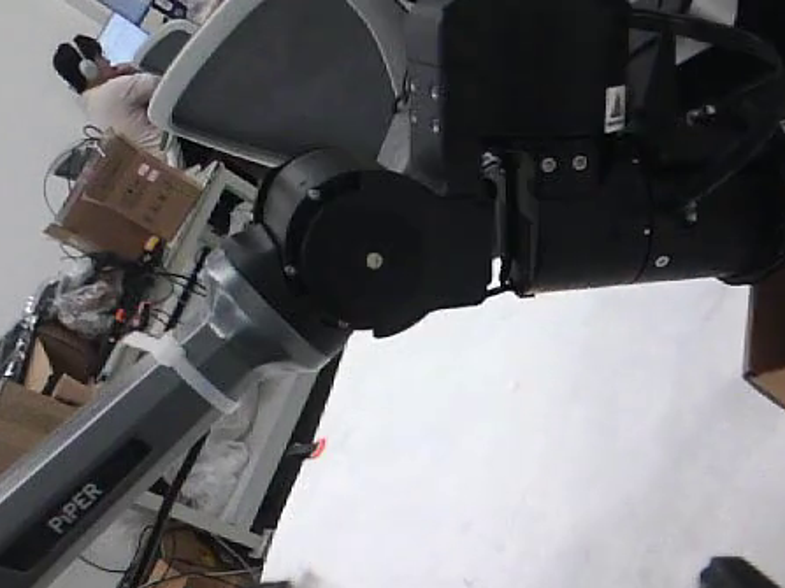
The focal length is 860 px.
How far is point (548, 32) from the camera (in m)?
0.264
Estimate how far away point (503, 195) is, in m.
0.298
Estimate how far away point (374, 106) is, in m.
1.272
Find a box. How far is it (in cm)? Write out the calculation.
Location: (129, 200)
Endpoints: (99, 250), (158, 158)
Apparent size = √((158 - 99)² + (250 - 158)²) = 109 px
Real size ≈ 29.5 cm
Depth = focal length · real size / apparent size = 860 · 29.5 / 109 = 232.8 cm
